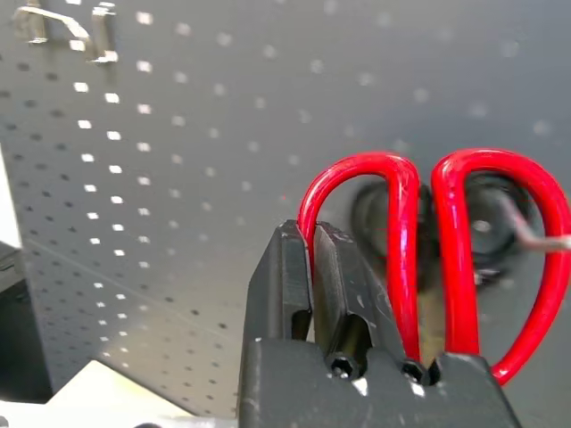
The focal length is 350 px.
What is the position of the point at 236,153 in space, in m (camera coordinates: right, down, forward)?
(-0.024, -0.034, 0.196)

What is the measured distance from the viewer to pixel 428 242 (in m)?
0.163

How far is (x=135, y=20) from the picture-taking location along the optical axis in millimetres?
185

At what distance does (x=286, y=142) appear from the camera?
0.181m

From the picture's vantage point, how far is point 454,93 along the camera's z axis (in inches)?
5.58

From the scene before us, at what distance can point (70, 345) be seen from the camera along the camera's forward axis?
38.5 centimetres

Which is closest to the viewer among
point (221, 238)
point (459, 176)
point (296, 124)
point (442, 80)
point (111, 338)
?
point (459, 176)

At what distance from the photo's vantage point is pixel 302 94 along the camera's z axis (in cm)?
16.7

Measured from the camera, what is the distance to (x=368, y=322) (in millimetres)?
76

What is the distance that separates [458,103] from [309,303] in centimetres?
11.1

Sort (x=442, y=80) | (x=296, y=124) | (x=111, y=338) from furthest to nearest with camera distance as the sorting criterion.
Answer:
(x=111, y=338) → (x=296, y=124) → (x=442, y=80)

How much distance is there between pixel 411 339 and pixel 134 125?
0.194m

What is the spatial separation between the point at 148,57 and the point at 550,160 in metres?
0.198

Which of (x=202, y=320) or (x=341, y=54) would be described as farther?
(x=202, y=320)

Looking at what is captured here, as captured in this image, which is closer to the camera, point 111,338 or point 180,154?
point 180,154

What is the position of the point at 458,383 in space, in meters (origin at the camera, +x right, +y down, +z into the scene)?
(0.031, 0.030, 0.061)

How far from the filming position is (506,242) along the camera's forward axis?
0.145 metres

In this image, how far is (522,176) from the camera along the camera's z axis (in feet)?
0.358

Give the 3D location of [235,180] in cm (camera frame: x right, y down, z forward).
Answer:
(-2.6, -2.0, 20.4)

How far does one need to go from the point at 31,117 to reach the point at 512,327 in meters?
0.326

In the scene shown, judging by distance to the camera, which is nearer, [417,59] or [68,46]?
[417,59]

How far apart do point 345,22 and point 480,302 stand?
14.6 centimetres

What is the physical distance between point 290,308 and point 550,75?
12.9cm
